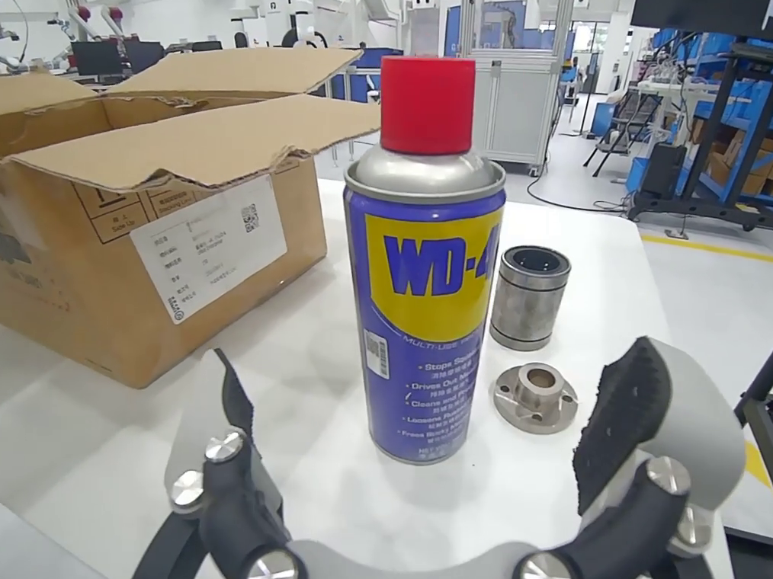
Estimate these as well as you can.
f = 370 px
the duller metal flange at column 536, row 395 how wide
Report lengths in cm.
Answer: 4.6 centimetres
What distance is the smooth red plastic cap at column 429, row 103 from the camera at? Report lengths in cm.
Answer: 11.2 centimetres
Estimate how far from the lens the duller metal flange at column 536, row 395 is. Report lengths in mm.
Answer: 230 millimetres
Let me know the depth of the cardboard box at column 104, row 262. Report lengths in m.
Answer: 0.210 metres
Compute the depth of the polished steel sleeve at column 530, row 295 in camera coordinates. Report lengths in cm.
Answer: 26.6 centimetres
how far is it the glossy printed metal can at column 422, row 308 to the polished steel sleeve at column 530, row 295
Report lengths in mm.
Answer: 144 millimetres
